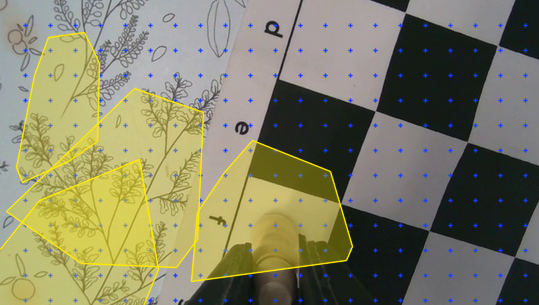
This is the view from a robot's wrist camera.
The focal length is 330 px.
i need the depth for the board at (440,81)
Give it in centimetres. 11.8 cm.
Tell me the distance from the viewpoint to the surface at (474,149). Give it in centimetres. Its depth is about 12.1 cm.
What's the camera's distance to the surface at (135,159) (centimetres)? Its depth is about 12.3 cm.
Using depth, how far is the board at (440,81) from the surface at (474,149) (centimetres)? About 2.9 cm apart.
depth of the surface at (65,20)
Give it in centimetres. Somewhere near 11.6 cm.
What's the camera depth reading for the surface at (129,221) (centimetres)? Approximately 12.7 cm.
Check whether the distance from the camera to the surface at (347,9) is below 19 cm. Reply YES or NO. YES.
